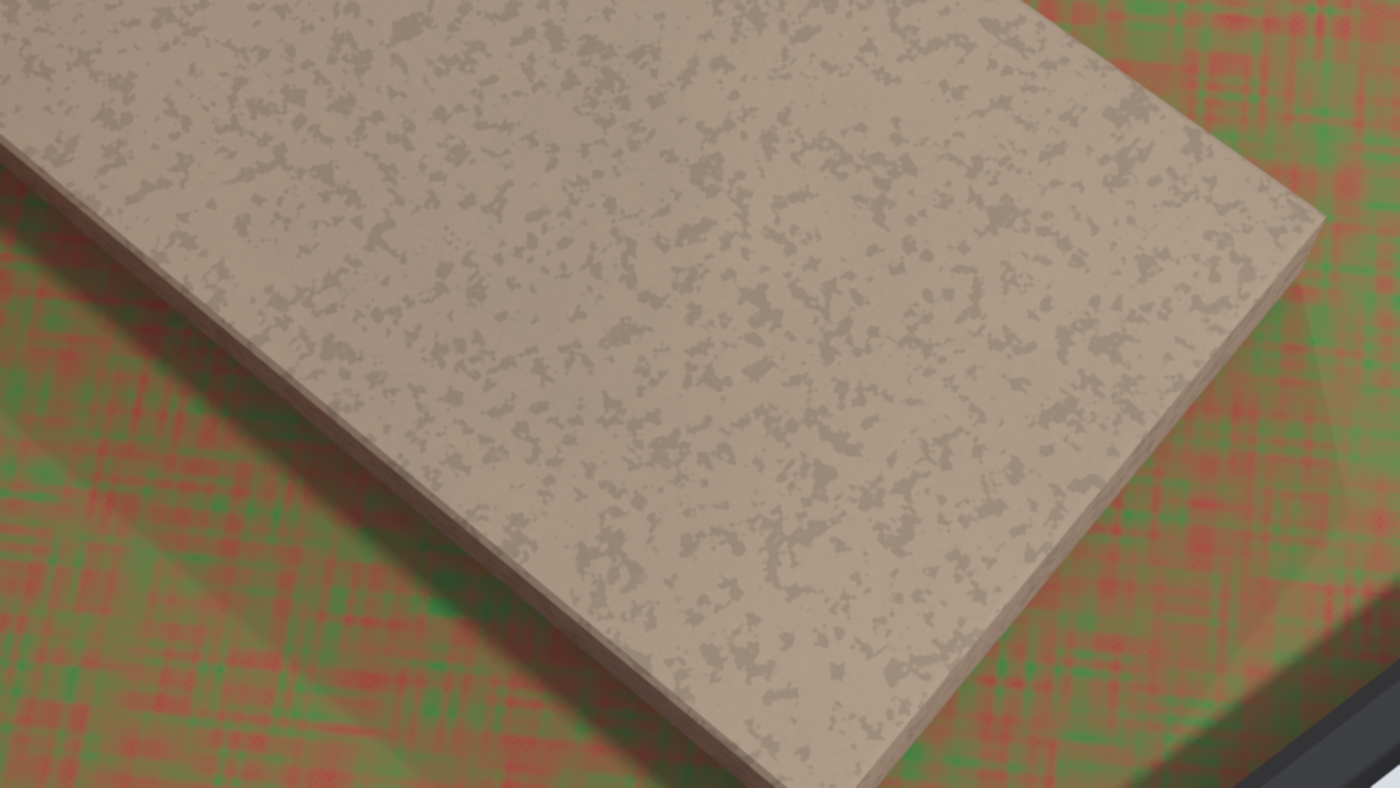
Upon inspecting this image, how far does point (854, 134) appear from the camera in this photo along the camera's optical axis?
1.001 feet

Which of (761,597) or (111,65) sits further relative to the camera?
(111,65)

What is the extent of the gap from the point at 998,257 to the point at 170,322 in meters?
0.109

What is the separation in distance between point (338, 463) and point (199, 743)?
3.9cm

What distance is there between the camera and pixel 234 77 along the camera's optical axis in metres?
0.312

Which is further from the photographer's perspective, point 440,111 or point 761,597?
point 440,111

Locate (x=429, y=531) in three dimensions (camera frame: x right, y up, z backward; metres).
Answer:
(-0.034, -0.017, -0.313)

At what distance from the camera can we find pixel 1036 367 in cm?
29.4

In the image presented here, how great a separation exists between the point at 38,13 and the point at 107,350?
44 mm

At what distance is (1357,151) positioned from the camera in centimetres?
32.3

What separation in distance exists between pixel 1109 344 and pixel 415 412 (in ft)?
0.274

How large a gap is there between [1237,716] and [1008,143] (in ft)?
0.247

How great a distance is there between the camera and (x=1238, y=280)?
296mm

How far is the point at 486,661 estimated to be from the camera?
30.7 cm

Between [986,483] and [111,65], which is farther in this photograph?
[111,65]

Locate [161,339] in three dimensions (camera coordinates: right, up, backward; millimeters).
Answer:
(-71, 7, -324)

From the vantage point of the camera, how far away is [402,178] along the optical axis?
307 mm

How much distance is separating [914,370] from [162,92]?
102 mm

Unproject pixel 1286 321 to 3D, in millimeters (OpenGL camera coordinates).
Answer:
(75, 9, -316)

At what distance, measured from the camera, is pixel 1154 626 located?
0.998 ft

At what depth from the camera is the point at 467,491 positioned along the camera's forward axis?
29.3 cm
